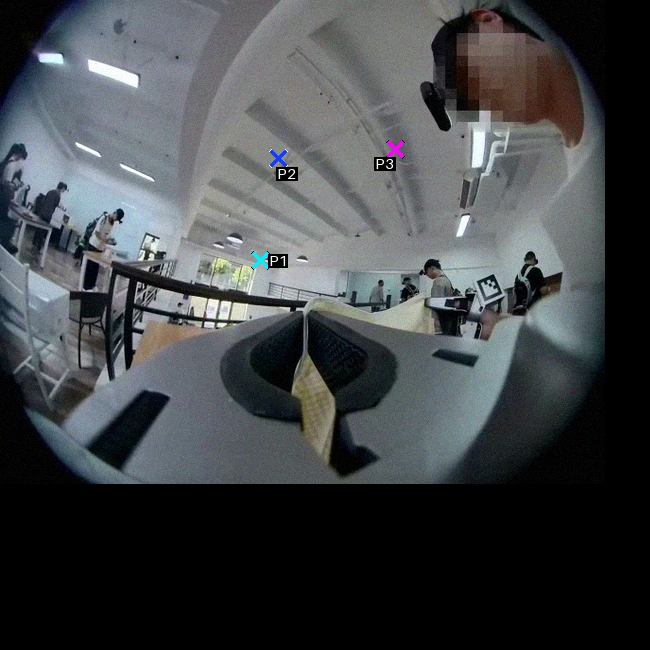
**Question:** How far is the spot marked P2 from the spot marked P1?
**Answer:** 5.27 m

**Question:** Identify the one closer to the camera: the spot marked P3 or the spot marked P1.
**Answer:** the spot marked P3

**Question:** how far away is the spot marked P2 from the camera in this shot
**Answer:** 2.97 m

